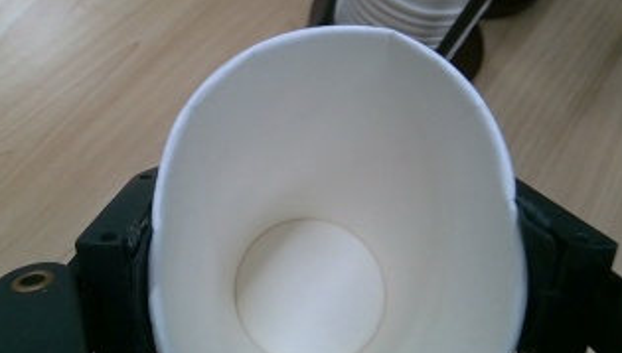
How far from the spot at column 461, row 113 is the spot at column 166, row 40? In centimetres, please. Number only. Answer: 20.6
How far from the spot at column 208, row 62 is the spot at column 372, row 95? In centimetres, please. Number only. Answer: 16.9
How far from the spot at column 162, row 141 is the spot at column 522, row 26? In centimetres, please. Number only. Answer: 24.5
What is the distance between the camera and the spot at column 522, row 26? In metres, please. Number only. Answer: 0.298
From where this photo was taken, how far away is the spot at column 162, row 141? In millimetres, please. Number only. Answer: 217
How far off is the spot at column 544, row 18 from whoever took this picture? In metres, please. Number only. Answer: 0.305
